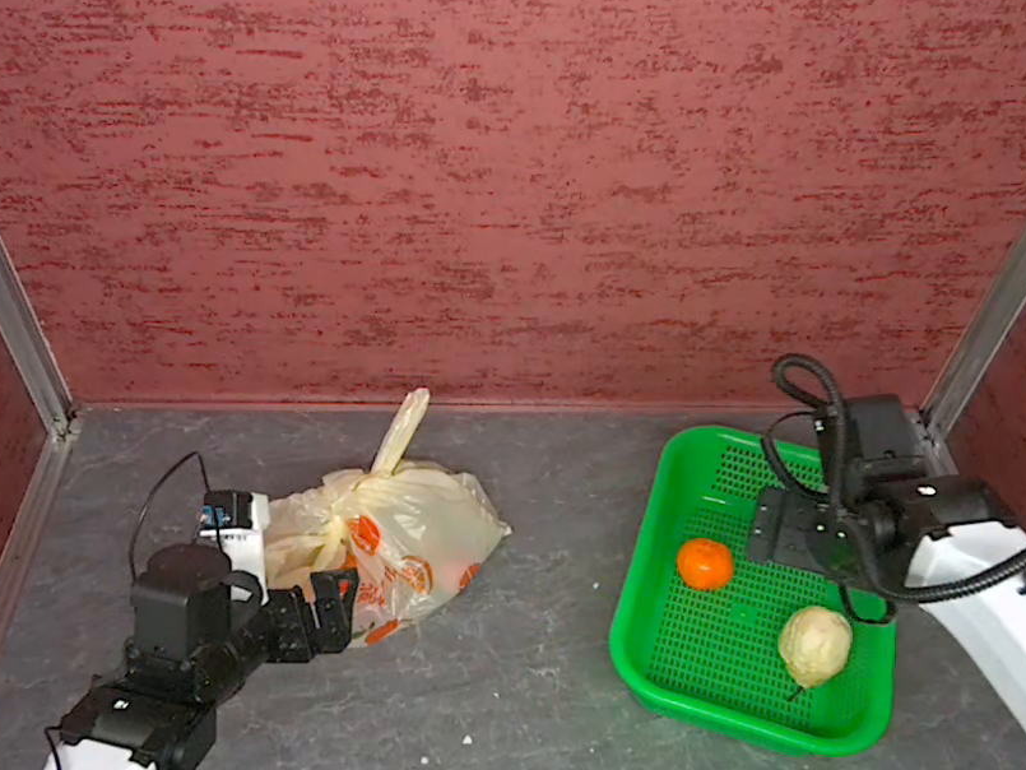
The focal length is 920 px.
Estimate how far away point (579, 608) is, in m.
1.043
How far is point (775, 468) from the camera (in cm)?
72.2
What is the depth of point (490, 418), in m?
1.246
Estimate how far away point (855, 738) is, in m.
0.846
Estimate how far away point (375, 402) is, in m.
1.277
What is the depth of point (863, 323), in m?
1.167
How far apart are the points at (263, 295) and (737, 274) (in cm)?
57.3
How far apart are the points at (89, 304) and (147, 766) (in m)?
0.757
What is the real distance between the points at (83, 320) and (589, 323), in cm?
63.9
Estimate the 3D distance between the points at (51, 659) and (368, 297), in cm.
55.0
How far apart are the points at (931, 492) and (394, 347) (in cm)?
72.5
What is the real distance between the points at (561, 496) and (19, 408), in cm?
71.2
